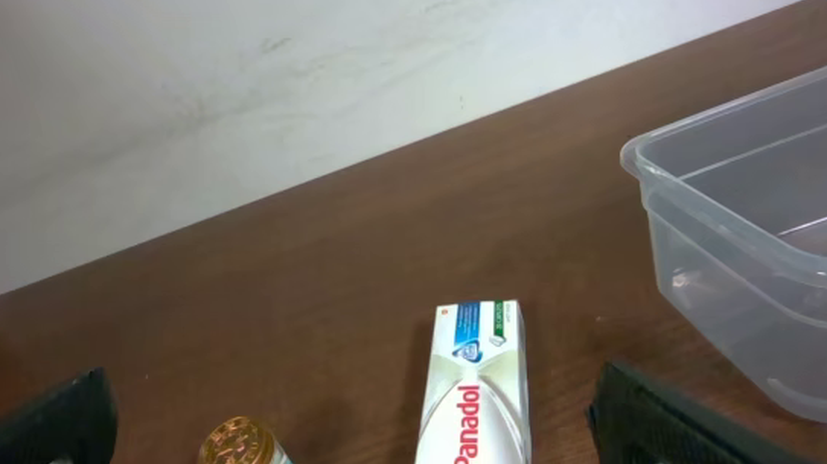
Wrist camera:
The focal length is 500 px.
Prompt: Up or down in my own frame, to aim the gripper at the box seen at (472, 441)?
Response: It's down in the gripper's frame.

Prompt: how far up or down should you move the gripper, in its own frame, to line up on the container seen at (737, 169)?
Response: Move 2.7cm down.

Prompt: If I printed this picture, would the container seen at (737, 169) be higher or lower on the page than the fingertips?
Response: In the picture, the container seen at (737, 169) appears higher than the fingertips.

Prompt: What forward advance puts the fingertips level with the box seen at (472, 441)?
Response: Looks like 9.2cm.

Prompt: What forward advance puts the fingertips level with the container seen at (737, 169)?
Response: Looks like 19.3cm.

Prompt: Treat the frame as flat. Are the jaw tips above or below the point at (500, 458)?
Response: The jaw tips appear above the point at (500, 458) in the frame.

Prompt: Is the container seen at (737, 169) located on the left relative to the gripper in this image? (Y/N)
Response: N

